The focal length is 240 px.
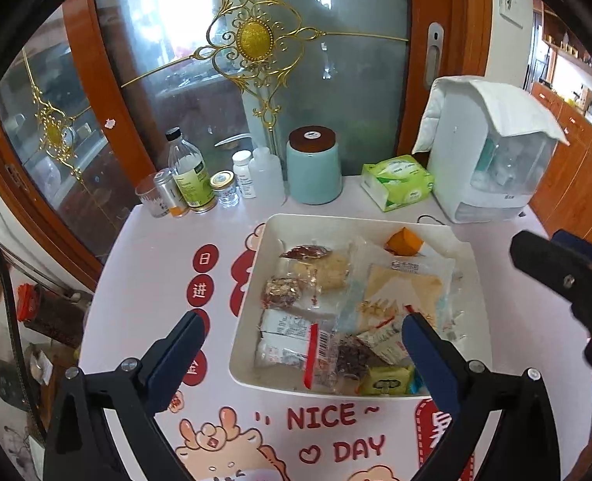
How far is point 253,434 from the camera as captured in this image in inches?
9.53

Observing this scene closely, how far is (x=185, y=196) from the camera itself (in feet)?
1.53

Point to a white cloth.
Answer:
[513, 108]

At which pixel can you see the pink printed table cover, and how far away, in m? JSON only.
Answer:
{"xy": [154, 295], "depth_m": 0.391}

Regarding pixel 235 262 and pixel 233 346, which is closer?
pixel 233 346

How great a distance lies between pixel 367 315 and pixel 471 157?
308 mm

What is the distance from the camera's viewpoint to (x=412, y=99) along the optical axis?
399 mm

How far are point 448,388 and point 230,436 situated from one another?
12.61 inches

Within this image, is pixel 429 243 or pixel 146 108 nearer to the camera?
pixel 429 243

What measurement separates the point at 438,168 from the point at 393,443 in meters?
0.49

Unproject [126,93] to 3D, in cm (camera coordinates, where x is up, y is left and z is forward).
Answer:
(32.1, 36.7, 34.5)

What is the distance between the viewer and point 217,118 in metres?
0.44

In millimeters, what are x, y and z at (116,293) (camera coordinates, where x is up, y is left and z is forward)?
(-110, 387, 400)

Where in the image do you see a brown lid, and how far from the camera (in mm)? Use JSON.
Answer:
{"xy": [312, 140], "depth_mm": 404}

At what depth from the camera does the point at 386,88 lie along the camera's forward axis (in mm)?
402

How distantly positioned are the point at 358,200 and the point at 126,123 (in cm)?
54.8

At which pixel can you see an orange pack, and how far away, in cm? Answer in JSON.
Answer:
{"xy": [405, 242], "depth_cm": 32.0}

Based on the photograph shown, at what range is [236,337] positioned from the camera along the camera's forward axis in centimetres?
25.2

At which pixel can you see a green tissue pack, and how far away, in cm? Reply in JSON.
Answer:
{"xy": [397, 182], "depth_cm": 42.1}

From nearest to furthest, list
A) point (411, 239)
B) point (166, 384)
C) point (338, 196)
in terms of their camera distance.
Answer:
point (166, 384), point (411, 239), point (338, 196)

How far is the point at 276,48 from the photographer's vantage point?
13.05 inches

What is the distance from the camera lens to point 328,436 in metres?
0.23

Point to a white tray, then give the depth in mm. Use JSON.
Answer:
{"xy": [333, 223], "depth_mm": 353}
